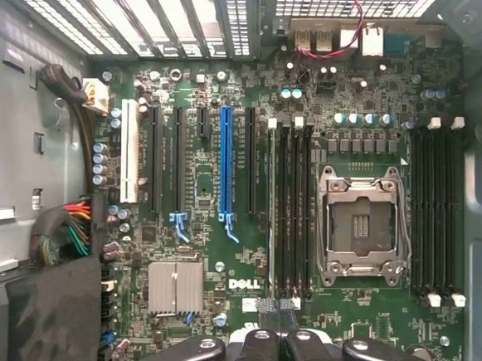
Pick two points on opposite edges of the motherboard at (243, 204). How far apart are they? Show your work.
Real size ≈ 30.6 cm
Edge pixels: (110, 206), (461, 202)
Size in pixels = √((461 − 110)² + (206 − 202)²) = 351 px
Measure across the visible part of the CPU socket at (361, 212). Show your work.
Real size ≈ 8.4 cm
Edge pixels: (361, 178), (361, 275)
Size in pixels = 275 − 178 = 97 px
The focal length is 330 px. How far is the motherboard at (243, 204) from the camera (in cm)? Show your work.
Distance from the camera = focal length × real size ÷ size in pixels = 330 × 30.6 ÷ 351 = 28.8 cm
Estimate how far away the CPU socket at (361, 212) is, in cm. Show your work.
Distance from the camera = focal length × real size ÷ size in pixels = 330 × 8.4 ÷ 97 = 28.6 cm
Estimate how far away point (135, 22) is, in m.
0.226
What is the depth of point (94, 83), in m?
0.263
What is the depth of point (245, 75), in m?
0.288
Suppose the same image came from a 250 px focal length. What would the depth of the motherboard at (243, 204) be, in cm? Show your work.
Distance from the camera = focal length × real size ÷ size in pixels = 250 × 30.6 ÷ 351 = 21.8 cm
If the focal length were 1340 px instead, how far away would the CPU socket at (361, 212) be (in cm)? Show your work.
Distance from the camera = focal length × real size ÷ size in pixels = 1340 × 8.4 ÷ 97 = 116.0 cm
